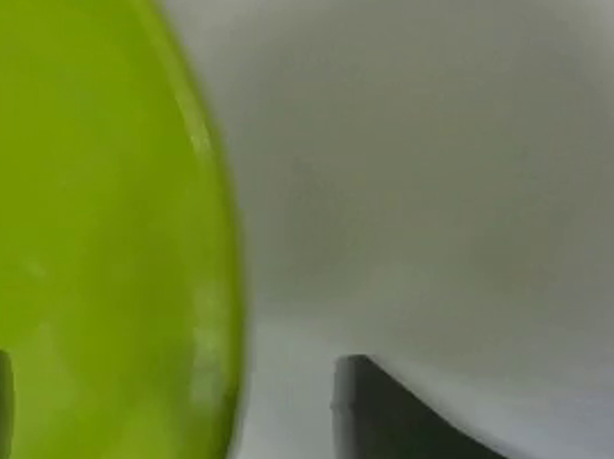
Along the viewing direction, how far away is the spot at (121, 341)? I need it in inches. Close to 6.8 inches.
Along the viewing direction, how far away is the spot at (444, 117)? I need it in inches. Close to 8.4 inches.
Along the viewing direction, how far away is the spot at (569, 196)? I need it in inches. Close to 7.7 inches.
Along the viewing direction, how far away is the spot at (358, 87)? I need it in inches. Close to 9.1 inches.
